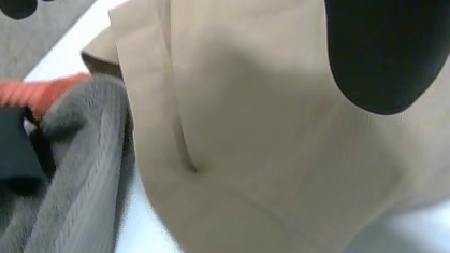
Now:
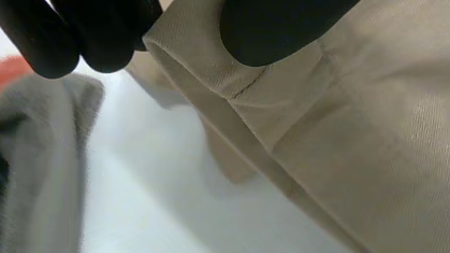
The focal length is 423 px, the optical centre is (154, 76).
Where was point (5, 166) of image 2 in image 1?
[53, 170]
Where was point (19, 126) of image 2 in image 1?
[75, 135]
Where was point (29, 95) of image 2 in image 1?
[88, 103]
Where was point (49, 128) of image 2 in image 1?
[100, 137]
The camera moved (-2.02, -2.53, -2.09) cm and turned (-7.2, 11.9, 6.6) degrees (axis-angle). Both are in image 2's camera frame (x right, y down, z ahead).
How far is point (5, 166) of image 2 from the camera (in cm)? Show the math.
In image 1: (53, 170)
Lens distortion: small
Corrected for the turn = (53, 170) rotated by (7.2, -11.9, -6.6) degrees = (-33, 137)
Disparity in x = -33 - 5 = -38 px
Pixels from centre = -33 - 154 = -187 px
Depth = (focal length · move right - pixels from centre · move ahead) / disparity = (423 · (-2.02) - (-187) · (-2.09)) / (-38) = (-854.46 - 390.83) / (-38) = -1245.29 / (-38) = 32.8 cm
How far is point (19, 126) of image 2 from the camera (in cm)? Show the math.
In image 1: (75, 135)
Lens distortion: small
Corrected for the turn = (75, 135) rotated by (7.2, -11.9, -6.6) degrees = (-15, 98)
Disparity in x = -15 - 19 = -34 px
Pixels from centre = -15 - 154 = -169 px
Depth = (focal length · move right - pixels from centre · move ahead) / disparity = (423 · (-2.02) - (-169) · (-2.09)) / (-34) = (-854.46 - 353.21) / (-34) = -1207.67 / (-34) = 35.5 cm
